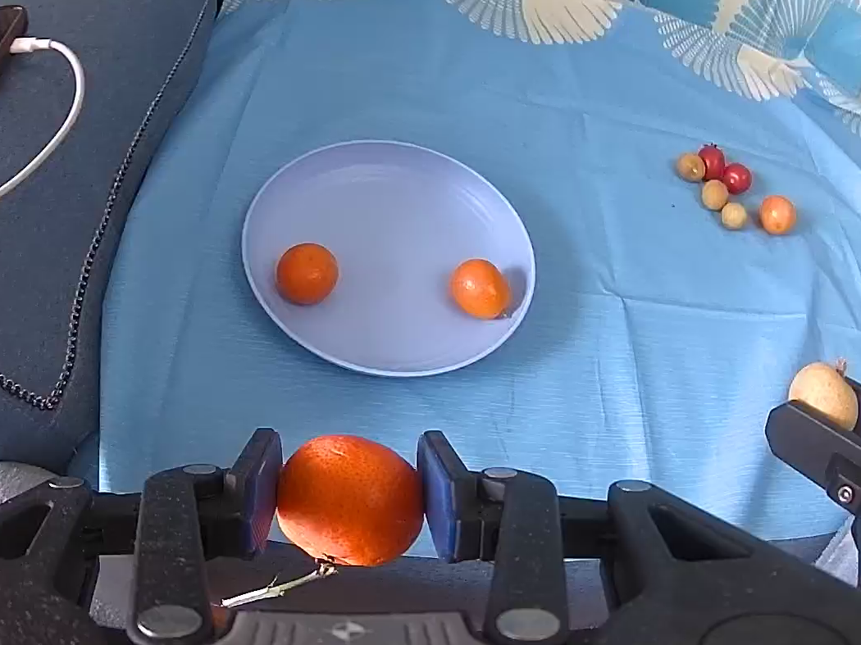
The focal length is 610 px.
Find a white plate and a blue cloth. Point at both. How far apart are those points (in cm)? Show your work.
White plate: at (399, 213), depth: about 44.4 cm
Blue cloth: at (667, 328), depth: about 42.0 cm
Offset across the image: about 22.2 cm
Depth offset = 44.4 - 42.0 = 2.4 cm
Total distance = sqrt(offset across the image^2 + depth offset^2) = sqrt(22.2^2 + 2.4^2) = 22.3 cm
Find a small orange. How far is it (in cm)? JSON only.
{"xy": [349, 498], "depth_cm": 12.3}
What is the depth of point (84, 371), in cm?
32.3
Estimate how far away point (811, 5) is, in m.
0.595
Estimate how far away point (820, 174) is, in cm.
54.9
